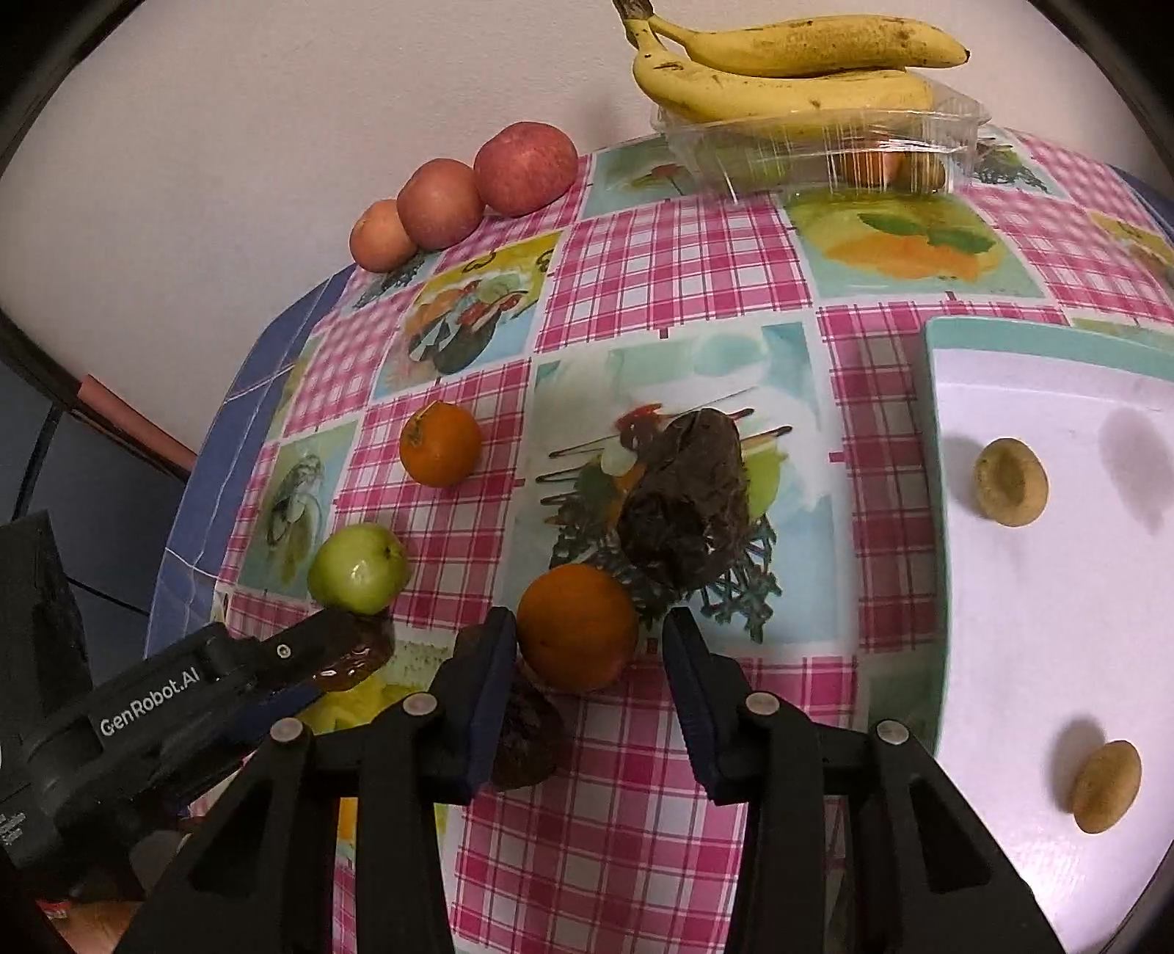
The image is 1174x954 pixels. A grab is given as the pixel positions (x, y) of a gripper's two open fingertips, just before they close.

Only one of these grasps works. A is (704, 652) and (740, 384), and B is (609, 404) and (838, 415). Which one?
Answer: A

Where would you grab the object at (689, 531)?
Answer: [[621, 489], [790, 518]]

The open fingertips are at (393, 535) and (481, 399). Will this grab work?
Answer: No

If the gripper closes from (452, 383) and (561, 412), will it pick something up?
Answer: No

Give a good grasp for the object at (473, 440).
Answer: [[415, 510], [494, 401]]

